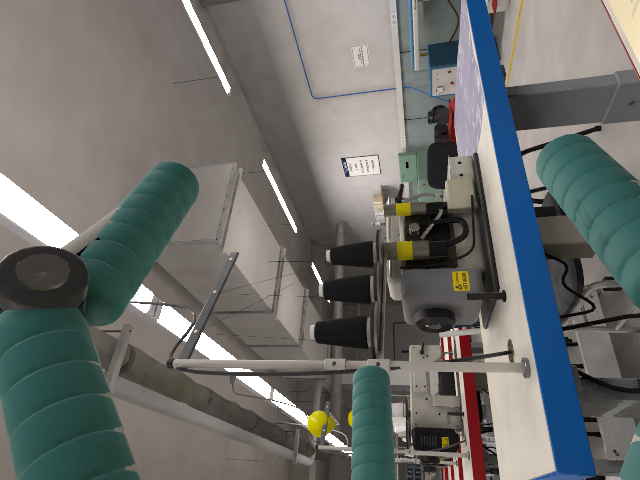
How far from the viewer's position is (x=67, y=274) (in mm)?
73

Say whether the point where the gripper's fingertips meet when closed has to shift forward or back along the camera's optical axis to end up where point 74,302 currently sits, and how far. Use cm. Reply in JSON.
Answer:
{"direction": "back", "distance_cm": 5.6}

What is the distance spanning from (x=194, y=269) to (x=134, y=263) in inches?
137.56

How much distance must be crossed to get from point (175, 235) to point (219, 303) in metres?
1.109

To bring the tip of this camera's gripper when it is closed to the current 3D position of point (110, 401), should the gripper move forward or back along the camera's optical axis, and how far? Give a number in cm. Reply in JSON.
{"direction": "back", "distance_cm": 6.4}

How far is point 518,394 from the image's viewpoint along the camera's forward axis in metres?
0.754

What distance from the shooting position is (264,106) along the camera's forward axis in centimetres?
579.4

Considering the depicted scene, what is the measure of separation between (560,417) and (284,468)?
22.147ft

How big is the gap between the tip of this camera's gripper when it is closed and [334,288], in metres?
0.750

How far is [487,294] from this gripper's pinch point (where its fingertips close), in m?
0.769

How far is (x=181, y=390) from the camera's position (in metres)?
2.511

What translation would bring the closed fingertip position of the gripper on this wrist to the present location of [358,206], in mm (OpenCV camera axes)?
(668, -598, 7437)

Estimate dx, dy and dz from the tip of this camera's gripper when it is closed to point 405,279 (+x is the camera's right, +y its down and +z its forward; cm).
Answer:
(17.2, 8.1, 79.8)

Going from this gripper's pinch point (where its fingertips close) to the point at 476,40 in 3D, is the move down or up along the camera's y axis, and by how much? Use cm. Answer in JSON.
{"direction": "up", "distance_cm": 48.9}

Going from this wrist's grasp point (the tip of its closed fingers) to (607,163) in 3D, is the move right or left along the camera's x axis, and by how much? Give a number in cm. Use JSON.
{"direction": "right", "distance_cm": 4.5}

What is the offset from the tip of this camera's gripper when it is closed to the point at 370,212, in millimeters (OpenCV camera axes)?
(896, -499, 7565)

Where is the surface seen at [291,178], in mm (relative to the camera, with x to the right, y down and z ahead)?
(-470, -1014, 7045)

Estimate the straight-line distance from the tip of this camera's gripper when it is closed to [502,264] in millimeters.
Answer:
785

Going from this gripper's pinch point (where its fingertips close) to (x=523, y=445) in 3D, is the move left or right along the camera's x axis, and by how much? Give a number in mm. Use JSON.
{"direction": "right", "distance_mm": 337}

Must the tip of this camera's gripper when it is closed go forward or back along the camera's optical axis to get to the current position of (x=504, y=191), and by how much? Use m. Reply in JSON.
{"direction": "forward", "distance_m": 0.666}
